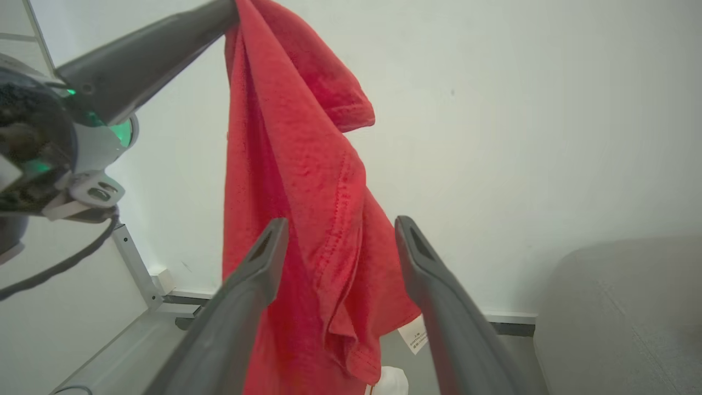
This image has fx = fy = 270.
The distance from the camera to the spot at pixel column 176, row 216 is 806 mm.
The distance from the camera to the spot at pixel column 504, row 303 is 613 mm.
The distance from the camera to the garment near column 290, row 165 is 133 mm.
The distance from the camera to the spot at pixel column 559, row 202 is 501 mm.
